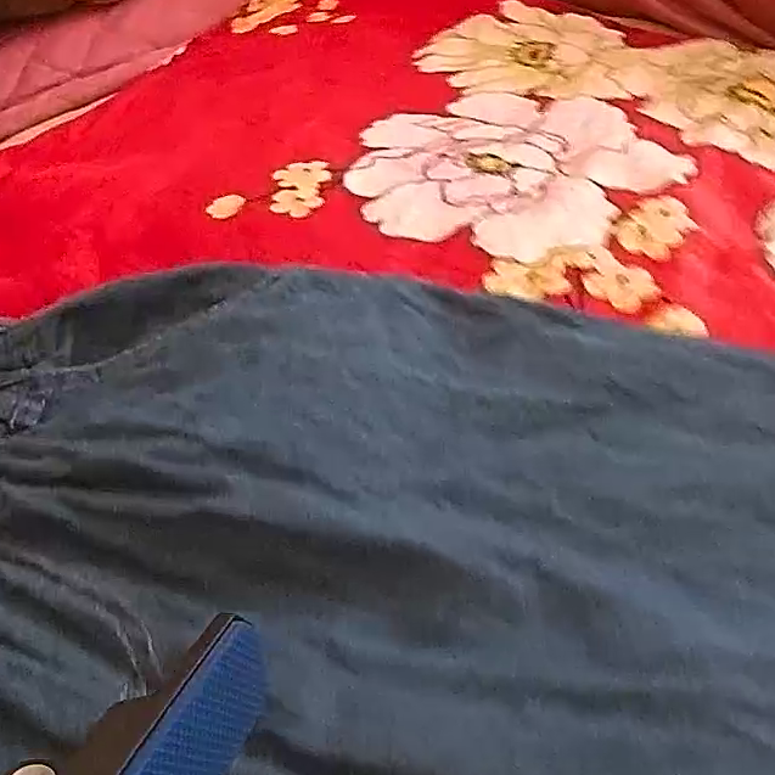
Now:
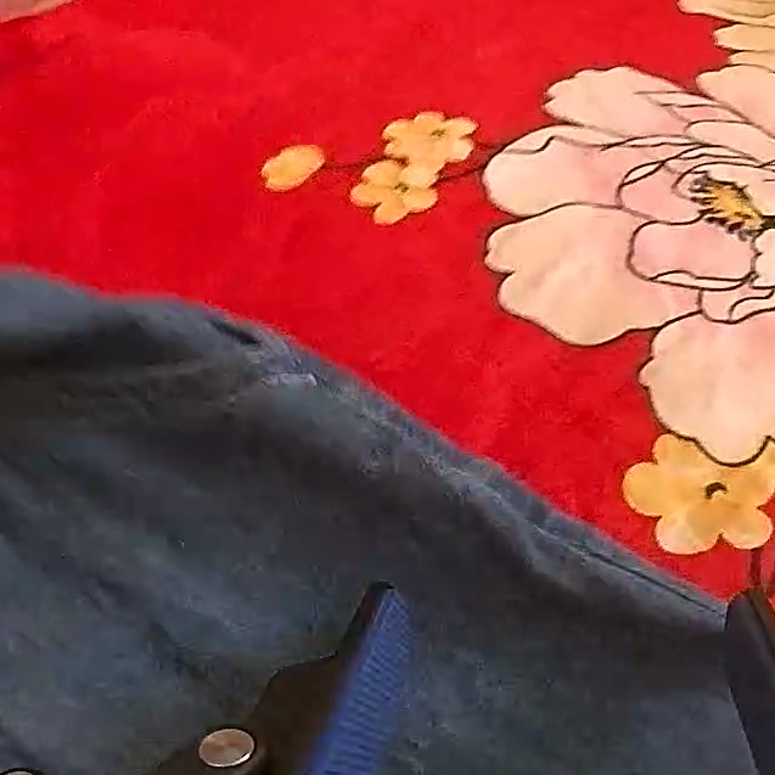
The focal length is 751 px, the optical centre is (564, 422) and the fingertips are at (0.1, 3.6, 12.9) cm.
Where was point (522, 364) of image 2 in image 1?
[407, 254]
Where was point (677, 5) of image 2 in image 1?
[417, 70]
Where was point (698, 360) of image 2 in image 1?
[500, 229]
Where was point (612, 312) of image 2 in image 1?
[445, 222]
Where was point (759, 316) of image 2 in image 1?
[525, 205]
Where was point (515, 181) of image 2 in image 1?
[363, 182]
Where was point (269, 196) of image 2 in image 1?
[218, 222]
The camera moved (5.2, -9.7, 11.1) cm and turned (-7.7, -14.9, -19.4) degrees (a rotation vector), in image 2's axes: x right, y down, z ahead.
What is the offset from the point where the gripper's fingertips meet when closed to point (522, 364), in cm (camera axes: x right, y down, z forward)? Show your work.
Match in image 1: (407, 254)
Lens distortion: small
Without the rotation = (407, 254) rotated by (7.7, 14.9, 19.4) degrees = (683, 136)
Disparity in y = 136 - 364 = -228 px
Pixels from centre = 136 - 422 = -286 px
Depth = (focal length * move down - pixels from centre * move ahead) / disparity = (751 * (-9.7) - (-286) * 11.1) / (-228) = (-7284.7 - (-3174.6)) / (-228) = -4110.1 / (-228) = 18.0 cm
Right of the camera = (x - centre x) * depth / focal length = (522 - 564) * 18.0 / 751 = -1.0 cm
Down from the camera = (y - centre y) * depth / focal length = (364 - 422) * 18.0 / 751 = -1.4 cm
From the fingertips = (right, down, depth) - fingertips = (-1.0, -1.4, 18.0) - (0.1, 3.6, 12.9) = (-1.1, -5.0, 5.1) cm
Is that point where the fingertips would close? no
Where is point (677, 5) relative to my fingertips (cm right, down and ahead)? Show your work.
Match in image 1: (417, 70)
Lens distortion: too large to triangulate
Depth by eye: about 27.7 cm
Right of the camera: about 4.7 cm
Down from the camera: about -17.5 cm
From the fingertips = (right, down, depth) - fingertips = (4.7, -17.5, 27.7) - (0.1, 3.6, 12.9) = (4.6, -21.1, 14.8) cm
Is that point where the fingertips would close? no
